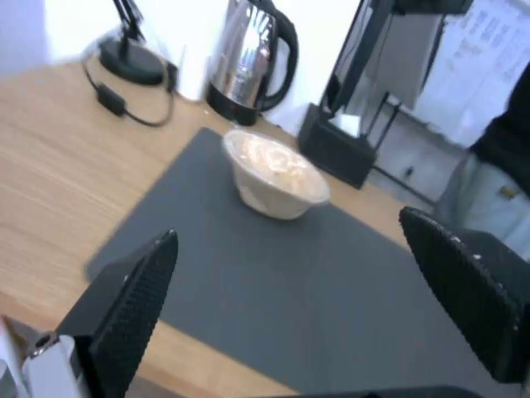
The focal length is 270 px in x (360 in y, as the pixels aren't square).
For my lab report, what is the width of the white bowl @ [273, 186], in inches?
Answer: 7 in
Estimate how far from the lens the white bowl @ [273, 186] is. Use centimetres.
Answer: 42 cm
